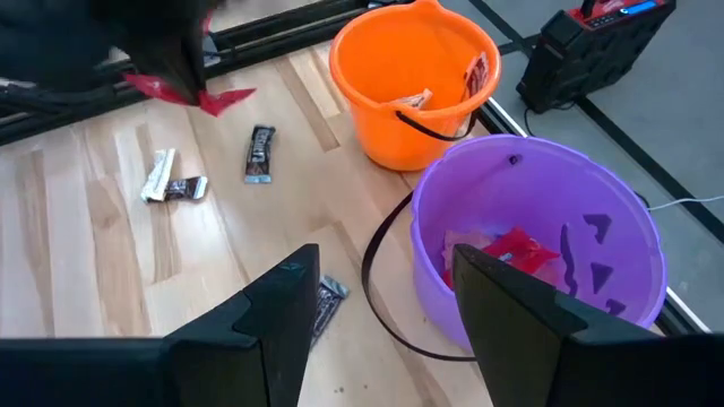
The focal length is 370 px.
- Checking: how far is the spot at pixel x=557, y=282 from my camera right now, in mm? Digits only.
= 359
- the purple bucket at pixel x=532, y=249 vs the orange bucket at pixel x=413, y=79, which is further away
= orange bucket
- I'd like the distance from the camera to the spot at pixel x=414, y=297. I need it in mm. Digits only.
= 376
- Estimate the distance from the camera to the spot at pixel x=199, y=119. I need it in mm. Digits only.
= 503
